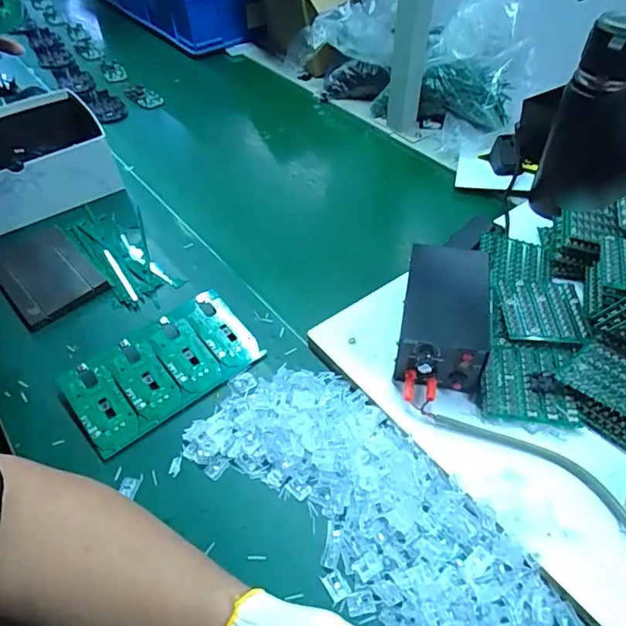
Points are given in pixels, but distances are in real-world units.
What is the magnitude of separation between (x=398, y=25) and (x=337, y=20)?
12.9cm

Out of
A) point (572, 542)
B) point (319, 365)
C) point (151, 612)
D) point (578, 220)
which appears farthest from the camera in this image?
point (578, 220)

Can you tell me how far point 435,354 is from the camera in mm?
473

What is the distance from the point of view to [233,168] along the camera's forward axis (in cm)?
104.8

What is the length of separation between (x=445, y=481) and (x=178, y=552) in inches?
8.94

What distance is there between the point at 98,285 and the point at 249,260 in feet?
1.972

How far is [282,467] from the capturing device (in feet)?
1.507

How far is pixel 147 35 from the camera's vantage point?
118.4 centimetres

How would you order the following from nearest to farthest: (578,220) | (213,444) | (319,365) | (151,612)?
(151,612), (213,444), (319,365), (578,220)

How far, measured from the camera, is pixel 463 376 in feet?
1.610

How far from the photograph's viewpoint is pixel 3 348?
1.858ft

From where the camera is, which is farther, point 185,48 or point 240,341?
point 185,48

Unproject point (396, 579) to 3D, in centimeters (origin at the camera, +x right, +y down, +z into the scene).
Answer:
(6.5, 20.5, 39.4)

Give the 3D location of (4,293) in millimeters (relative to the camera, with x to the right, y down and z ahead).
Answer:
(-359, -23, 595)

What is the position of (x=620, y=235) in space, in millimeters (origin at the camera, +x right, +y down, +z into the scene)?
(338, -85, 560)

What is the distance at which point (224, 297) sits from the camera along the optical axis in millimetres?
593

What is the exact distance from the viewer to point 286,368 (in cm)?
53.5

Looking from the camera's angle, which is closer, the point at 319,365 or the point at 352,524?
the point at 352,524

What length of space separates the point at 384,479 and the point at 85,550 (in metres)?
0.236

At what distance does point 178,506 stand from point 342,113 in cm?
78.6

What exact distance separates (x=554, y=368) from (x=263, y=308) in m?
0.314

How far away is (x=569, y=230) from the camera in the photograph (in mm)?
594

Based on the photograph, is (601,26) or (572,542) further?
(601,26)
